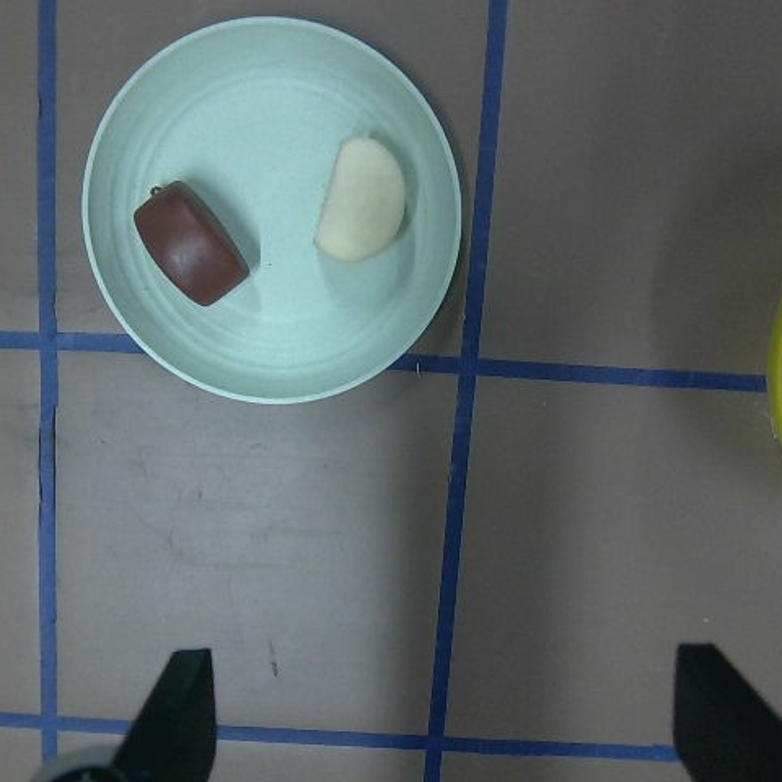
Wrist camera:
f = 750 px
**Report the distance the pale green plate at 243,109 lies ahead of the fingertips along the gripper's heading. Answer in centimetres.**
27.2 cm

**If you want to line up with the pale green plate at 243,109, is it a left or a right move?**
Left

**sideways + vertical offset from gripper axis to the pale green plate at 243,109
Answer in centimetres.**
Left: 8.8 cm and up: 18.5 cm

